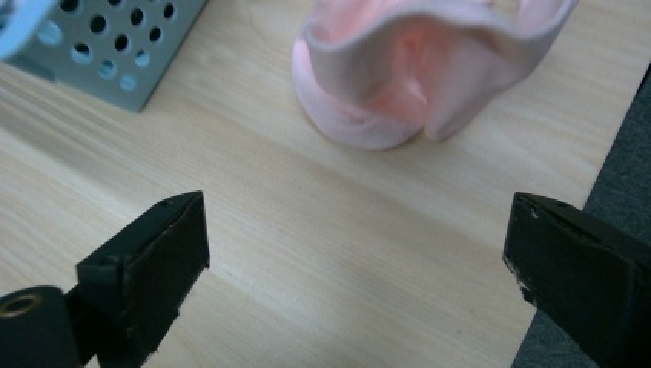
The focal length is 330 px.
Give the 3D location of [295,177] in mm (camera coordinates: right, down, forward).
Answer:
(-16, -4, 183)

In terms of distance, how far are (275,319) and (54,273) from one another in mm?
134

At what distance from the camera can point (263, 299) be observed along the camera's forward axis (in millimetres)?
176

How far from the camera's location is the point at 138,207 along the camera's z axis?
191 millimetres

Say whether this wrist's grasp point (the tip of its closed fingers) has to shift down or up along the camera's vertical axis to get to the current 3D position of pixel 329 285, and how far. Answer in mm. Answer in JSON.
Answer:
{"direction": "down", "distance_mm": 47}

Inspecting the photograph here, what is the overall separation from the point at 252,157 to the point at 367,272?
0.290 ft

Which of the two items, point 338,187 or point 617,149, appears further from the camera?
point 617,149

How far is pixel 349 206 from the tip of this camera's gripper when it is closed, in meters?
0.066

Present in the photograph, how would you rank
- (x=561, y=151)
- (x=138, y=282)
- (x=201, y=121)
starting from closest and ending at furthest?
(x=138, y=282) → (x=561, y=151) → (x=201, y=121)

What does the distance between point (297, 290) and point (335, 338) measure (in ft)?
0.101

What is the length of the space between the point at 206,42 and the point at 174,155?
0.234 feet

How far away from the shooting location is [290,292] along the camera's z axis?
0.575ft

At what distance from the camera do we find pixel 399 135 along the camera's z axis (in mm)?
174

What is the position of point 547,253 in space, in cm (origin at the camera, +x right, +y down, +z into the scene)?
(5.1, 1.6, 7.5)

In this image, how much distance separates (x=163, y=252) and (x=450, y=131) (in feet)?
0.488

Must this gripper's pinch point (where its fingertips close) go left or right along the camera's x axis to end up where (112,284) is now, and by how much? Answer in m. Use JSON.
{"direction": "left", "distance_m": 0.046}

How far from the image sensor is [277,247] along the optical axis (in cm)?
17.9

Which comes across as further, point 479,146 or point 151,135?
point 151,135

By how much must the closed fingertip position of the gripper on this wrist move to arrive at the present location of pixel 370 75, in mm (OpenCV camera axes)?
(11, -53, 32)

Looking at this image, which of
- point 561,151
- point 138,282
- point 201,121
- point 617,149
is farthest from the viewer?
point 617,149

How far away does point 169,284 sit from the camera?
7.2cm

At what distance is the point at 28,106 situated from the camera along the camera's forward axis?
0.209 meters

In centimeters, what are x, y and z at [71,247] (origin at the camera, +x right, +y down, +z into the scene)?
(-14.8, 3.8, 19.3)

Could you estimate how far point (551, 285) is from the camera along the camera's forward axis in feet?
0.245

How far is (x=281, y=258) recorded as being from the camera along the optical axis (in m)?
0.178

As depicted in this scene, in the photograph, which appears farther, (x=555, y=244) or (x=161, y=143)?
(x=161, y=143)

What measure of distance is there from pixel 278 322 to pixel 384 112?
122mm
